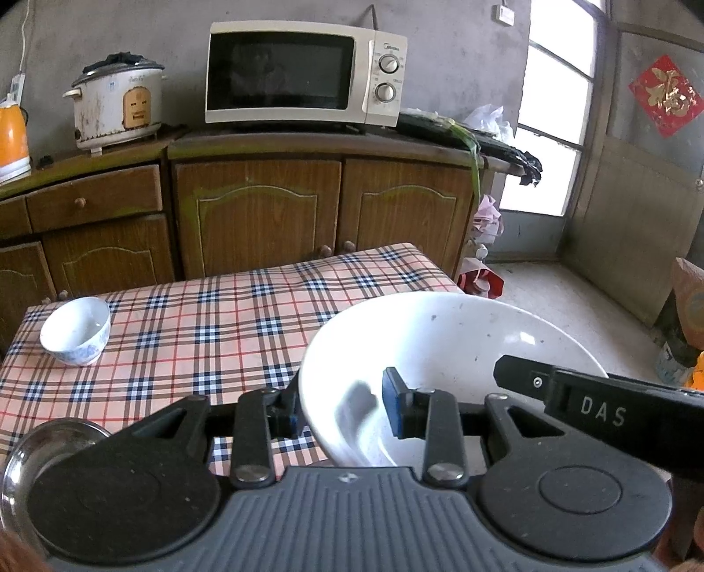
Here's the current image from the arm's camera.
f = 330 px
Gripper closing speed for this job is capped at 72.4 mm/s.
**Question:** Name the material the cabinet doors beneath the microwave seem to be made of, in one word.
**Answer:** Wood

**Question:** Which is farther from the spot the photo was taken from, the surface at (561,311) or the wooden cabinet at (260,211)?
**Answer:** the surface at (561,311)

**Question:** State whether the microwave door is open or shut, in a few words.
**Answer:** It is shut.

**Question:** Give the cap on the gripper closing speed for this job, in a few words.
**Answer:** 72.4 mm/s

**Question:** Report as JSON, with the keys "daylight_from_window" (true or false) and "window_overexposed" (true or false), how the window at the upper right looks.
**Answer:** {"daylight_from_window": true, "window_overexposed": true}

